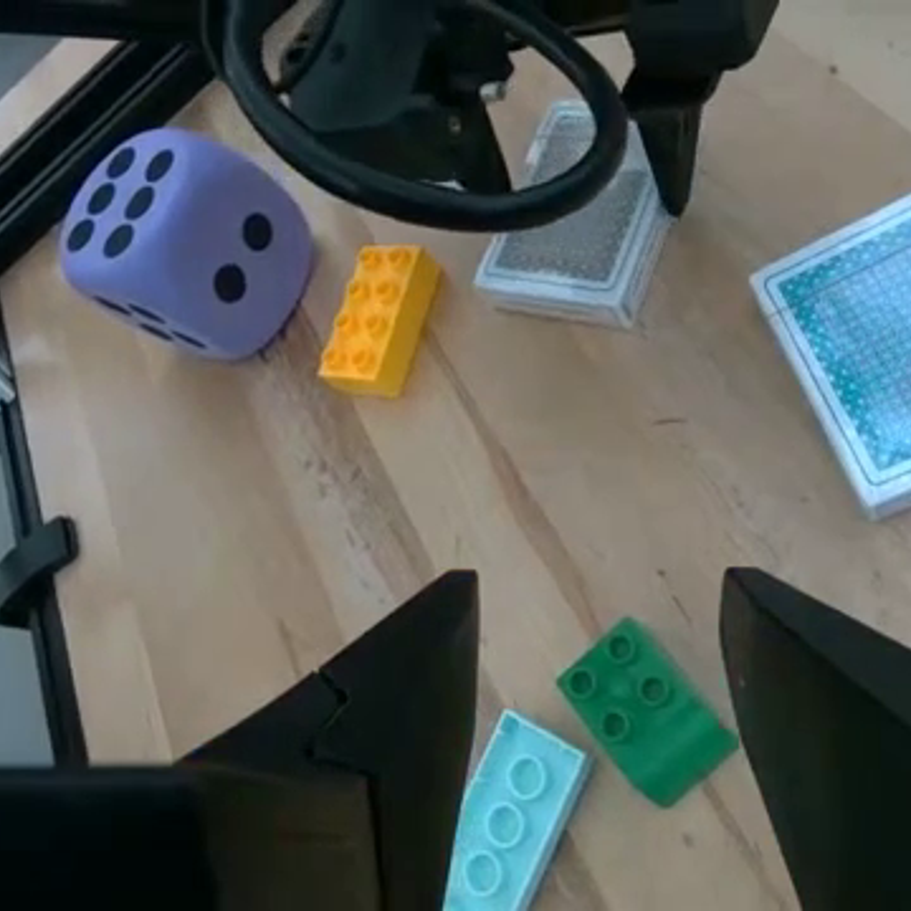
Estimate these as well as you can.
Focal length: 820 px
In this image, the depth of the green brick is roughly 244 mm.
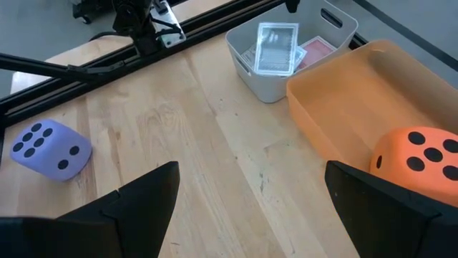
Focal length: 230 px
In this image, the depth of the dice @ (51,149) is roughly 357 mm.
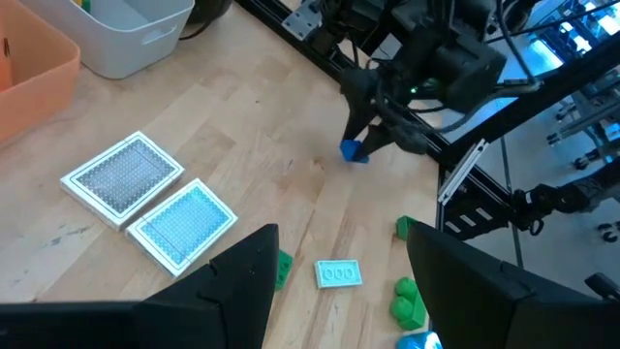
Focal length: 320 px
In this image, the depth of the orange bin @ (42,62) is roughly 311 mm.
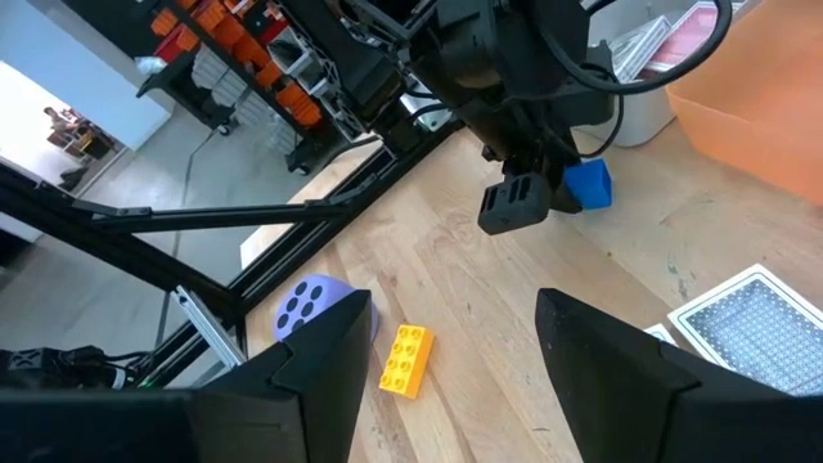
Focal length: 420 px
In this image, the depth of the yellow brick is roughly 379 mm.
